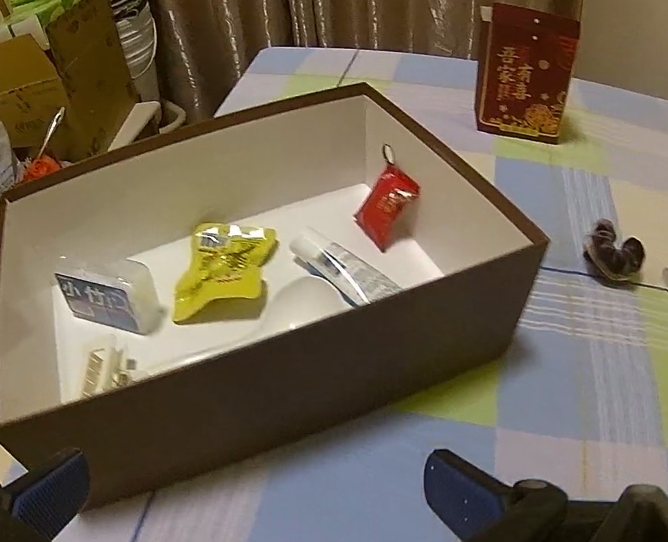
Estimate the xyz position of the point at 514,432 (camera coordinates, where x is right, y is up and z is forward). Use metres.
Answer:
(0.132, -0.111, 0.339)

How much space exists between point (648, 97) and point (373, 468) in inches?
31.23

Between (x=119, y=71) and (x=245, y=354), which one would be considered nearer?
(x=245, y=354)

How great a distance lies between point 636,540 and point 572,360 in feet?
1.10

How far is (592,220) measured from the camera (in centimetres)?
50.5

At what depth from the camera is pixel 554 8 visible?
1405 mm

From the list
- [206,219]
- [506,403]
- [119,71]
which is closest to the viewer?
[506,403]

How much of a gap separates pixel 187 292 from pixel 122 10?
129.2 cm

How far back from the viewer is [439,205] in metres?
0.42

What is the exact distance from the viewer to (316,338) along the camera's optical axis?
0.27 meters

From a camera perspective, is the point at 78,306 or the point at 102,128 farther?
the point at 102,128

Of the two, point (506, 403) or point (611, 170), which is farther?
point (611, 170)

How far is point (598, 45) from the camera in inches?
48.28

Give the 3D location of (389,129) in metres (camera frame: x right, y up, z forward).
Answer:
(0.052, 0.128, 0.451)

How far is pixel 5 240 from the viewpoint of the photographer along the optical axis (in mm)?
349

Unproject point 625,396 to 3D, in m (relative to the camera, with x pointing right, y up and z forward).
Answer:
(0.238, -0.091, 0.356)

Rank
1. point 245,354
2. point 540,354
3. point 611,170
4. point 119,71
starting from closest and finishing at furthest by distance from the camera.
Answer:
1. point 245,354
2. point 540,354
3. point 611,170
4. point 119,71

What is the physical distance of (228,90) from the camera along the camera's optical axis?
71.02 inches

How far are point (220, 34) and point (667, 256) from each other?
5.224 ft

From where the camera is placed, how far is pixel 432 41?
1612mm

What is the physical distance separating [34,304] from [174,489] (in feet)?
0.65

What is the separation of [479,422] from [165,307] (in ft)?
0.90

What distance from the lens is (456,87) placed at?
709 mm
